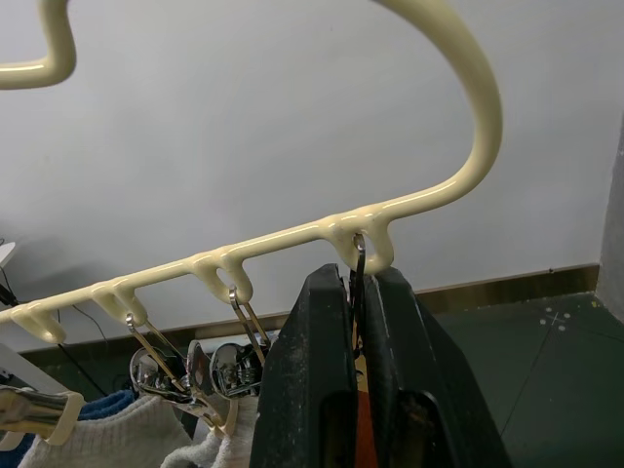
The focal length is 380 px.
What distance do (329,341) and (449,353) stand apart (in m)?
0.021

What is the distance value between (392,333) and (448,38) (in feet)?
0.170

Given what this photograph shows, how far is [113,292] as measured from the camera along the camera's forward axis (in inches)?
4.76

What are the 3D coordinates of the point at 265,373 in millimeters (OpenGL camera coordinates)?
(-8, -25, -68)

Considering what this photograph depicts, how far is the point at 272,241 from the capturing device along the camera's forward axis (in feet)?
0.366

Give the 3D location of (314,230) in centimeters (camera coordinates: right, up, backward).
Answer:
(0.0, 0.0, -10.1)

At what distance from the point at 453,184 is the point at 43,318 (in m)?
0.143

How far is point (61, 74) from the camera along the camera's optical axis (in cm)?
8.8

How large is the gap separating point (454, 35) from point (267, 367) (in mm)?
65

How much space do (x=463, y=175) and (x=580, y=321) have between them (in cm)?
109.7

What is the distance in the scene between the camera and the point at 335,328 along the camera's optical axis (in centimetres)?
7.1

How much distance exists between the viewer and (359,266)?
92 mm

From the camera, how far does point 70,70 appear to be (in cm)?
8.9

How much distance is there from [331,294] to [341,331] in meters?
0.011

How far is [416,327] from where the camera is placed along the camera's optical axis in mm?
71

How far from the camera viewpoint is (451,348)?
0.225ft

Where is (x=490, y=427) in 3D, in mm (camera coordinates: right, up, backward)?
(27, -30, -58)

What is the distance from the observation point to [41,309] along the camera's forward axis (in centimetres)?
13.4
